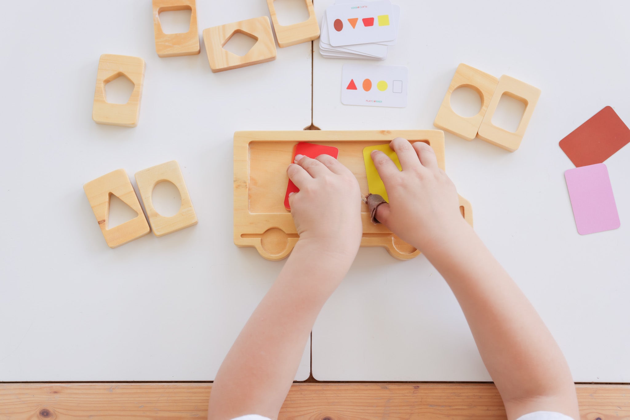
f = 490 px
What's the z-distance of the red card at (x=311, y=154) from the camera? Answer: 48.7 cm
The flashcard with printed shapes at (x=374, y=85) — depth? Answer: 51.1 cm
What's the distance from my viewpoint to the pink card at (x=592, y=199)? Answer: 50.4 cm
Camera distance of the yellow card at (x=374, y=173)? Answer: 48.1 cm
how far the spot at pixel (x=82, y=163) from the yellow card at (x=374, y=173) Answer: 30.0 cm
